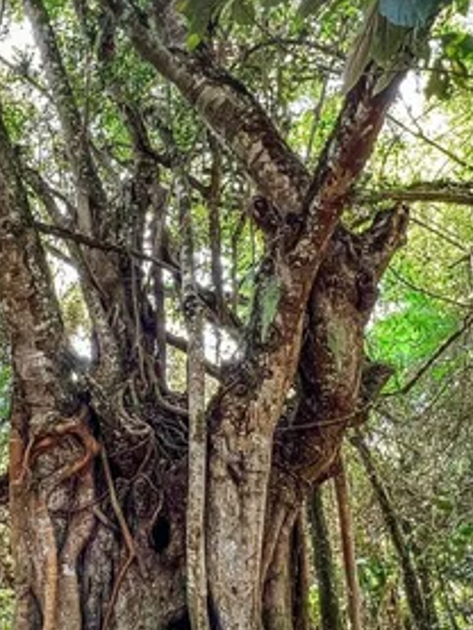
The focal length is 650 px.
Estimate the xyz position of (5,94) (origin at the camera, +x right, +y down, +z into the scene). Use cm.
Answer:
(-176, -167, 482)

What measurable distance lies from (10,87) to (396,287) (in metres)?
3.67

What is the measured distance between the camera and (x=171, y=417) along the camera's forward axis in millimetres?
3451

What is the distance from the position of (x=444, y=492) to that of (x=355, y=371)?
2.16 metres

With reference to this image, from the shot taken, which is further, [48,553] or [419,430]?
[419,430]

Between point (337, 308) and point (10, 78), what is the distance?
3.13 metres

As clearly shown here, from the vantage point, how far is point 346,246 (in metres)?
3.29

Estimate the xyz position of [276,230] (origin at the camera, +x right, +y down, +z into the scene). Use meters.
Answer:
(0.17, -0.38, 3.09)

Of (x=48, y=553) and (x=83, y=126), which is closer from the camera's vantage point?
(x=48, y=553)

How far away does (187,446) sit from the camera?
330 cm

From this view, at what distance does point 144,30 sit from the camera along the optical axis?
3019 mm

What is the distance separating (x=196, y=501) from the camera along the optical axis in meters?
2.91

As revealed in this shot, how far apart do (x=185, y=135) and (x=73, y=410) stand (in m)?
1.79

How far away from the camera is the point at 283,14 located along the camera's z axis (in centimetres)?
391

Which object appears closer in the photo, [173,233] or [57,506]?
[57,506]

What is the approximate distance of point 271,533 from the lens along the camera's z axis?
336cm

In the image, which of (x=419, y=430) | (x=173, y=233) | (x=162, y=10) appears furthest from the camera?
(x=419, y=430)

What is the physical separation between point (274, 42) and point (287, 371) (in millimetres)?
1406

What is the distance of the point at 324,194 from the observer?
2.74 metres

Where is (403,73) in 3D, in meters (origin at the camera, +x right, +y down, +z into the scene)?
(0.50, -0.74, 2.15)

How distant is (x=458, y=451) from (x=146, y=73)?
3.32 m

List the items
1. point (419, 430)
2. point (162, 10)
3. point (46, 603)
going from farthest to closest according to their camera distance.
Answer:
point (419, 430) → point (162, 10) → point (46, 603)

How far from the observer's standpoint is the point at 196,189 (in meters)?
4.28
